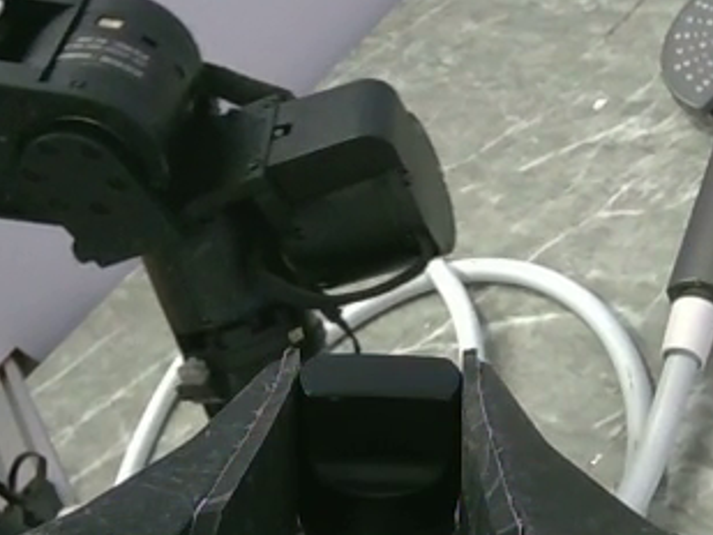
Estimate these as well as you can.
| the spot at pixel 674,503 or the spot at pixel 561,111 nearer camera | The spot at pixel 674,503 |
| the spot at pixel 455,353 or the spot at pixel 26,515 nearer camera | The spot at pixel 455,353 |
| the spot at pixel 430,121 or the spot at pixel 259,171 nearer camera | The spot at pixel 259,171 |
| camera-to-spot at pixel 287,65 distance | 87.1 cm |
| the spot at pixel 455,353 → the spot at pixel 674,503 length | 16.6 cm |
